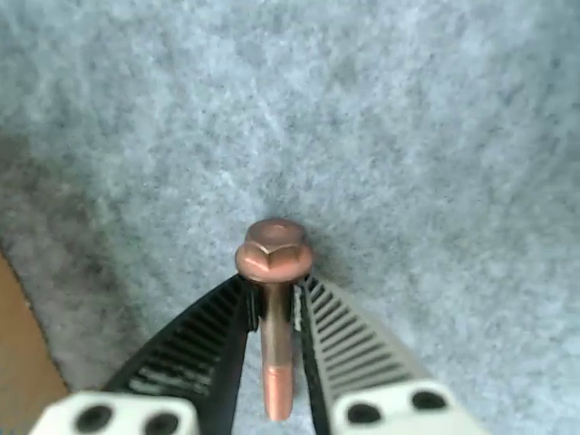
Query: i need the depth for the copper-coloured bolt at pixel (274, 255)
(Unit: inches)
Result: 4.1
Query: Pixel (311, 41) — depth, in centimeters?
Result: 9.4
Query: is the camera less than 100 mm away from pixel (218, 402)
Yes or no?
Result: yes
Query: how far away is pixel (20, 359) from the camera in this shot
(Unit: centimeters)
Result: 11.7
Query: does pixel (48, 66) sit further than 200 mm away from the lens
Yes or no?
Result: no
